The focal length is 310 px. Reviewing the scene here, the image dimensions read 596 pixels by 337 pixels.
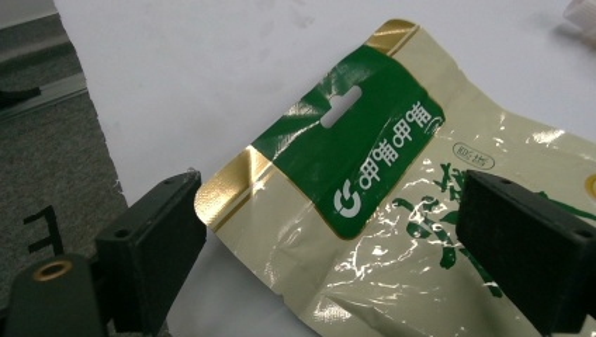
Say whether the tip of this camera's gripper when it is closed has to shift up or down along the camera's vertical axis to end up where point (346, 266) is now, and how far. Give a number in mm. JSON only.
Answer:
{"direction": "down", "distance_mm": 26}

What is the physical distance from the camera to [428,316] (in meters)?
0.10

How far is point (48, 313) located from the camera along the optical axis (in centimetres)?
4.8

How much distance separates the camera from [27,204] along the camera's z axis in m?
0.78

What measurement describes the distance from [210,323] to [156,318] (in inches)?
1.39

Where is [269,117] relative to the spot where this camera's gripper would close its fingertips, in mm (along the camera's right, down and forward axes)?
(-23, -31, 30)

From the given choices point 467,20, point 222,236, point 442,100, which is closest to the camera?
point 222,236

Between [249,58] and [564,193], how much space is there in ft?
0.51

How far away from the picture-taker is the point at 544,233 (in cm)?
6.4

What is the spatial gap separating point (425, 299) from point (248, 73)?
129 millimetres

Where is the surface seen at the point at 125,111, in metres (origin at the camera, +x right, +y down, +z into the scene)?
(-0.082, -0.027, 0.145)

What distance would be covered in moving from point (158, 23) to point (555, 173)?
0.22 m

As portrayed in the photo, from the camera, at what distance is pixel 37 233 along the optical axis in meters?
0.74

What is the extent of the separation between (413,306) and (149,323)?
77mm

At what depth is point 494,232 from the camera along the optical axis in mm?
78

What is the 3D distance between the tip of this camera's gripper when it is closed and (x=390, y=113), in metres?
0.04

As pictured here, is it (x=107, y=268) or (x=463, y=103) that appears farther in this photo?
(x=463, y=103)

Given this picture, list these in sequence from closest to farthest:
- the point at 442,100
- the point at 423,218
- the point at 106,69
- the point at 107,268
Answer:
the point at 107,268
the point at 423,218
the point at 442,100
the point at 106,69

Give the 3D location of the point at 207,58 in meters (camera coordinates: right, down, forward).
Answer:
(-0.049, -0.060, 0.164)

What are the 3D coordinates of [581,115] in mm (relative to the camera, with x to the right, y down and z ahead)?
(134, -25, 144)

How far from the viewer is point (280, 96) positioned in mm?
150

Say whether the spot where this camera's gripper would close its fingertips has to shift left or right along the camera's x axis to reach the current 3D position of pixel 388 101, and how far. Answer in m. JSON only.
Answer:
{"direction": "right", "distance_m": 0.027}

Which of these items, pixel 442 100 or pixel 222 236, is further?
pixel 442 100

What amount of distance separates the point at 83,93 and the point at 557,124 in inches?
46.74

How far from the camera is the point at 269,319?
0.10m

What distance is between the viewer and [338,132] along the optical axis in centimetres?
11.4

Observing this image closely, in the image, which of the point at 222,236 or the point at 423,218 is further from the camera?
the point at 423,218
